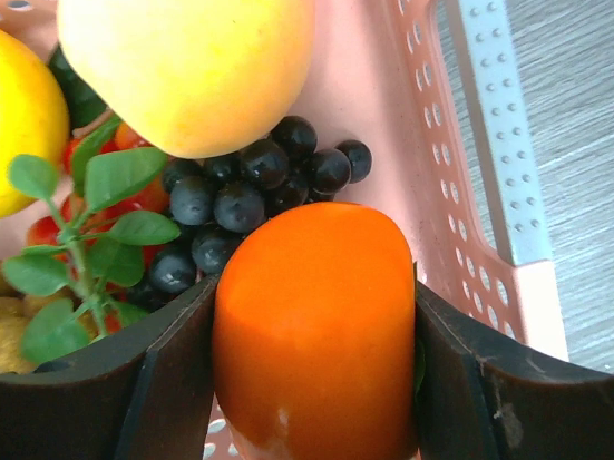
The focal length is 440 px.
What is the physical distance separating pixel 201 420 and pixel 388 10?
169 millimetres

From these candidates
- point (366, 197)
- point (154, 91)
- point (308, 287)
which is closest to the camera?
point (308, 287)

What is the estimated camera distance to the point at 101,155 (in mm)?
153

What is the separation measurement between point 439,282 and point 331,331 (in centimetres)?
12.1

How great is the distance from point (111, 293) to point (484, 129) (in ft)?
0.459

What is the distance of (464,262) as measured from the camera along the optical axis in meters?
0.174

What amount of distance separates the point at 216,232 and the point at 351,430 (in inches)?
3.56

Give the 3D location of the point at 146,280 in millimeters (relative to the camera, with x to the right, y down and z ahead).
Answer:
(-64, 20, 177)

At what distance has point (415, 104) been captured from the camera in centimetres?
18.8

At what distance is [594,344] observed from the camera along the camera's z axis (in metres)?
0.204

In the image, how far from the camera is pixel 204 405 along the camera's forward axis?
0.120 metres

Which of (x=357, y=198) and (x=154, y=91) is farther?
(x=357, y=198)

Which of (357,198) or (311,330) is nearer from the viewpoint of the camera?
(311,330)

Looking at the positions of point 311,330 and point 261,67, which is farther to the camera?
point 261,67

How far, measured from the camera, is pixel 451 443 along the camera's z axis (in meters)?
0.090

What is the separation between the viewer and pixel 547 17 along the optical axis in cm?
18.1

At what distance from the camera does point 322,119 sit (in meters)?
0.197

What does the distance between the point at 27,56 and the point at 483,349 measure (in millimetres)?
189

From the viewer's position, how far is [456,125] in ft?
0.482

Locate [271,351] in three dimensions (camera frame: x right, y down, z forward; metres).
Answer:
(-0.008, 0.028, 0.102)

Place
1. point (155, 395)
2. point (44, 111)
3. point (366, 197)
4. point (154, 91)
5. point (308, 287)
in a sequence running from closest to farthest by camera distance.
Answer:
point (155, 395) → point (308, 287) → point (154, 91) → point (44, 111) → point (366, 197)

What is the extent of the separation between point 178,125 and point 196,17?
0.031 metres

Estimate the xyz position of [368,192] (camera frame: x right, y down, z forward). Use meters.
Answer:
(0.028, -0.017, 0.202)
